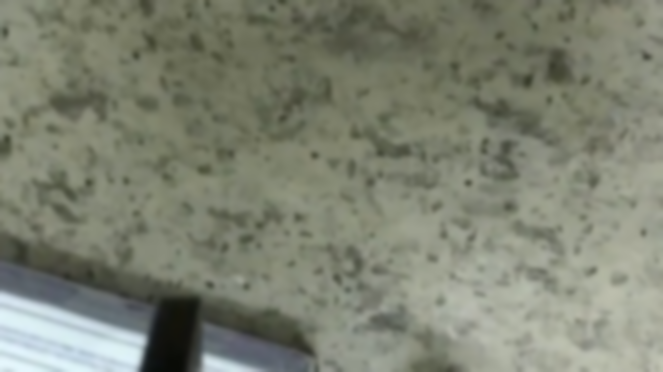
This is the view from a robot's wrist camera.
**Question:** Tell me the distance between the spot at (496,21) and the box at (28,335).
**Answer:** approximately 155 millimeters

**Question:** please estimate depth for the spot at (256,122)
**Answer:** approximately 265 millimeters

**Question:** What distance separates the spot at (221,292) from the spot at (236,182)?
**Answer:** approximately 33 millimeters

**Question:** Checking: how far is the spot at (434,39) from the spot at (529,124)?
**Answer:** approximately 36 millimeters

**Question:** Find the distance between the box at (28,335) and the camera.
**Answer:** approximately 236 millimeters

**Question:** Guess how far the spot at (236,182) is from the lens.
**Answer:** approximately 266 millimeters

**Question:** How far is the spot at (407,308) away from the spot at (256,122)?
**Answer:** approximately 70 millimeters

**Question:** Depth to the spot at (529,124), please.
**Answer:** approximately 267 millimeters

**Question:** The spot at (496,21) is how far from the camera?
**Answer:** approximately 265 millimeters

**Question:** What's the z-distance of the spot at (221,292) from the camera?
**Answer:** approximately 268 millimeters

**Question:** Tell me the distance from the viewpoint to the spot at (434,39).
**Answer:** approximately 265 millimeters

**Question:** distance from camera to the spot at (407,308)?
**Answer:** approximately 270 millimeters

